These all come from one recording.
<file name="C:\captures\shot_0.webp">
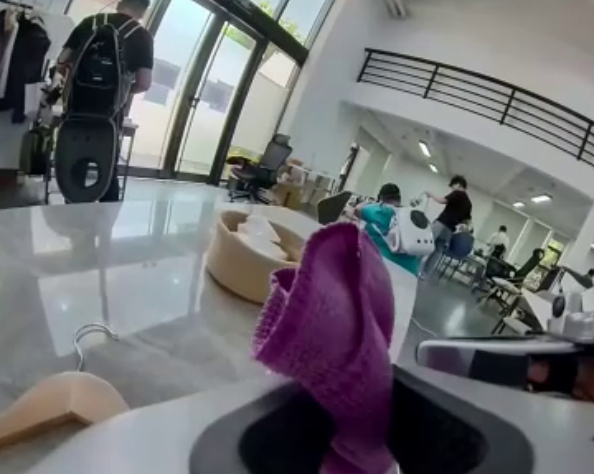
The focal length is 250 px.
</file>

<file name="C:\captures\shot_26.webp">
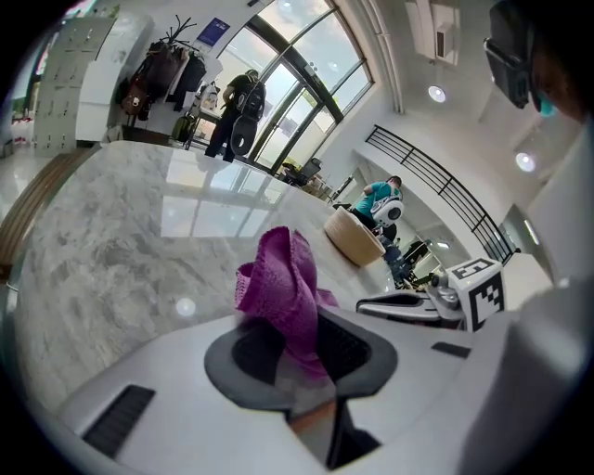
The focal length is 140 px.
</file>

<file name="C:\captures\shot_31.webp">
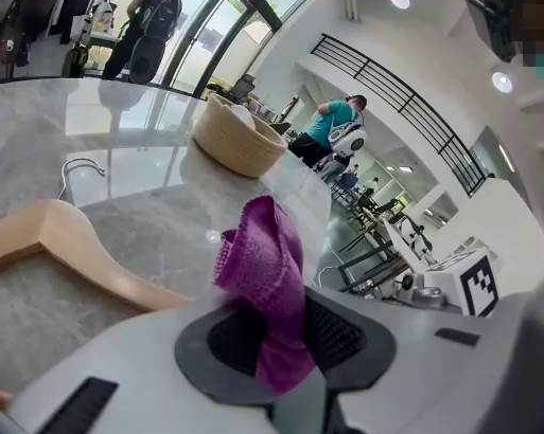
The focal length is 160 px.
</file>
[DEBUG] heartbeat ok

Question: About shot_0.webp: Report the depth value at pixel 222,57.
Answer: About 3.16m.

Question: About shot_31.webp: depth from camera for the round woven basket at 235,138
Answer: It's 0.25m away.

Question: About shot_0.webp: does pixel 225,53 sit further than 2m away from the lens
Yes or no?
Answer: Yes

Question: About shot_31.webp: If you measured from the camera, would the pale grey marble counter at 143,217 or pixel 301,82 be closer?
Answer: The pale grey marble counter at 143,217 is closer.

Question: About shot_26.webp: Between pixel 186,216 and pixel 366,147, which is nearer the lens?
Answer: Pixel 186,216 is in front.

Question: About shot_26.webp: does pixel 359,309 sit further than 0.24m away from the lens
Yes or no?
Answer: No

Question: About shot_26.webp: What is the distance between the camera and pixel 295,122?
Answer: Maybe 3.03m.

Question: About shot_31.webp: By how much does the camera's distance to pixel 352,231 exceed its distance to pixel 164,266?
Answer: 3.08m farther.

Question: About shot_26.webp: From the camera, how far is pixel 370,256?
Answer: Estimated at 0.39m.

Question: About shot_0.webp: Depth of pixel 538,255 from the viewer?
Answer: Approximately 2.61m.

